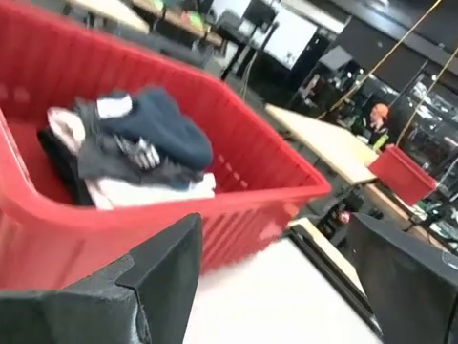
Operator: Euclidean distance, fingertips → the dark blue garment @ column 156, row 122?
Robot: 41.8 cm
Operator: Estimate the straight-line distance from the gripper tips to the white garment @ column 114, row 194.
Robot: 36.0 cm
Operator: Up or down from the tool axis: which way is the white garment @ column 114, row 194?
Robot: down
